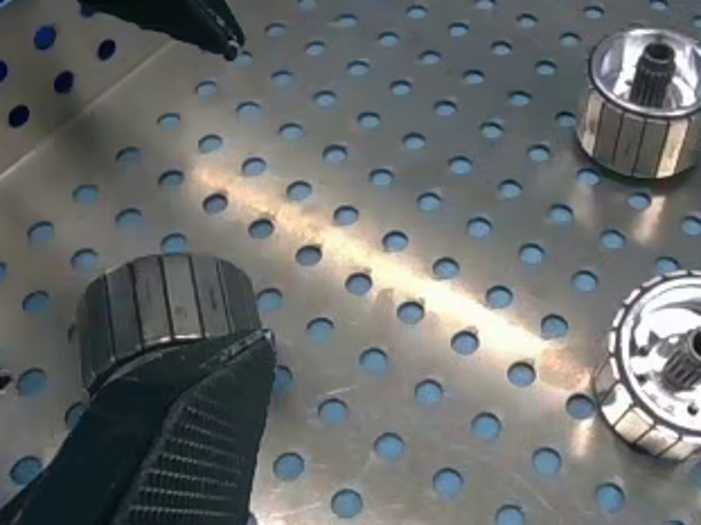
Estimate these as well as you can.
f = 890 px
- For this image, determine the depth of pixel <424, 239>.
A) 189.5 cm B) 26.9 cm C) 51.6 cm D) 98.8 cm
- B) 26.9 cm
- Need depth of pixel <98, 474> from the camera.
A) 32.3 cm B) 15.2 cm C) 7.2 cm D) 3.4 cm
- C) 7.2 cm
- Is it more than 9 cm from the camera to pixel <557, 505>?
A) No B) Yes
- B) Yes
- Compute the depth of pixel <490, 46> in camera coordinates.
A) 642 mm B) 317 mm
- B) 317 mm
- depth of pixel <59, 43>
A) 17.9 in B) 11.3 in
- B) 11.3 in
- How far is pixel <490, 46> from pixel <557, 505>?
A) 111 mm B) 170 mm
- B) 170 mm
